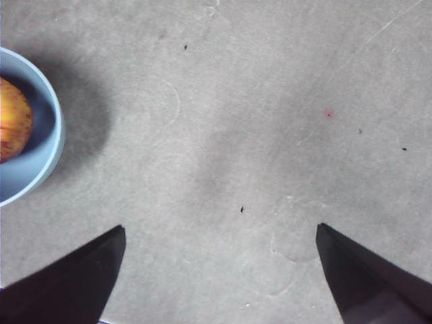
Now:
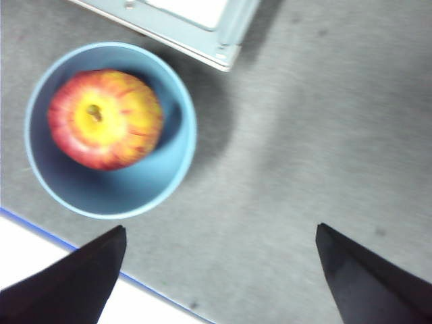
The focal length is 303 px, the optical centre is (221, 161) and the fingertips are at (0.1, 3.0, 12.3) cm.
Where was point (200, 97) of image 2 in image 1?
[76, 100]
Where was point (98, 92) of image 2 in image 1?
out of view
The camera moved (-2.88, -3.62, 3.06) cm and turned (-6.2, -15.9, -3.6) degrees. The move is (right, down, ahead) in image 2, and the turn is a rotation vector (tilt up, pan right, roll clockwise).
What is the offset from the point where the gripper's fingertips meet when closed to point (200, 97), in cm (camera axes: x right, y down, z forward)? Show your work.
In image 1: (76, 100)
Lens distortion: small
Without the rotation = (76, 100) rotated by (6.2, 15.9, 3.6) degrees = (172, 66)
Parallax in y = 66 − 97 = -31 px
Pixels from centre = 66 − 161 = -95 px
Depth = (focal length × move down − pixels from centre × move ahead) ÷ parallax = (303 × (-3.62) − (-95) × 3.06) ÷ (-31) = (-1096.86 − (-290.7)) ÷ (-31) = -806.16 ÷ (-31) = 26.0 cm
Right of the camera = (x − centre x) × depth ÷ focal length = (200 − 221) × 26.0 ÷ 303 = -1.8 cm
Down from the camera = (y − centre y) × depth ÷ focal length = (97 − 161) × 26.0 ÷ 303 = -5.5 cm
Offset = (right, down, depth) − fingertips = (-1.8, -5.5, 26.0) − (0.1, 3.0, 12.3) = (-1.9, -8.5, 13.7) cm
Would closing now pinch that exact spot? no
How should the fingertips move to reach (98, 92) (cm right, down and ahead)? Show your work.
In image 1: out of view, so can't triangulate
Depth ≈ 19.8 cm
Right of the camera = (x − centre x) × depth ÷ focal length = (98 − 221) × 19.8 ÷ 303 = -8.0 cm
Down from the camera = (y − centre y) × depth ÷ focal length = (92 − 161) × 19.8 ÷ 303 = -4.5 cm
Offset = (right, down, depth) − fingertips = (-8.0, -4.5, 19.8) − (0.1, 3.0, 12.3) = (-8.1, -7.5, 7.5) cm
Would closing now pinch that exact spot? no
